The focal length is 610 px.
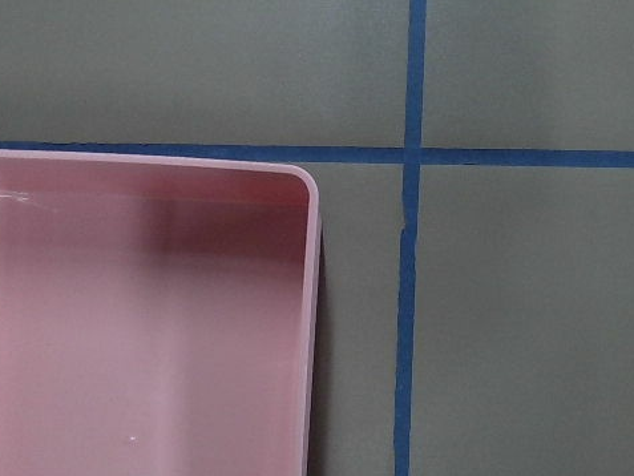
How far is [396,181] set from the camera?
1.253 ft

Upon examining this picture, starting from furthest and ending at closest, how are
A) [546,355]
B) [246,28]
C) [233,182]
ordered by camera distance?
1. [246,28]
2. [546,355]
3. [233,182]

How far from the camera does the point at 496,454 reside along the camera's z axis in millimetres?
371

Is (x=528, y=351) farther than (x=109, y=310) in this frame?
No

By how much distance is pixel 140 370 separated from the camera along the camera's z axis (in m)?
0.39

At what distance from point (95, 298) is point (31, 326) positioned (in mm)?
47

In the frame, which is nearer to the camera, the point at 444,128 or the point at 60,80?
the point at 444,128

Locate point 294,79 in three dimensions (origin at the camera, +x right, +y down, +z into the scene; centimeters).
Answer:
(-1.4, -10.1, 39.1)

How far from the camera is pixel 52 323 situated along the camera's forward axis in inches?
15.77

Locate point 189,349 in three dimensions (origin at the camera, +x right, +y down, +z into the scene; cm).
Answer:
(-8.1, 7.1, 39.1)

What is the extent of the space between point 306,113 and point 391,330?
0.479 ft

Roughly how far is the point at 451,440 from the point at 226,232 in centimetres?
19.0

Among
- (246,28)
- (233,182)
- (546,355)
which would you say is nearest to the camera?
(233,182)

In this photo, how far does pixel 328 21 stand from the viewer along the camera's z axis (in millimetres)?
389

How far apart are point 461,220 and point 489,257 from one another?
0.03m

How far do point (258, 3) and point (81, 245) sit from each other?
0.19 m

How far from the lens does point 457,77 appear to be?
380 mm

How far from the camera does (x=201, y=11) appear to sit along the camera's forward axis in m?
0.40

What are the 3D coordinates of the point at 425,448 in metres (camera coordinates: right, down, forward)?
(0.067, 0.129, 0.376)

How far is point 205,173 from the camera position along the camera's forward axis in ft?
1.01

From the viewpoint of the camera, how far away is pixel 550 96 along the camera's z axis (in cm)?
37.3

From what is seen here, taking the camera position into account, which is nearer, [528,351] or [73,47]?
[528,351]

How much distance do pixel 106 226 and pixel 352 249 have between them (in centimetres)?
15.9
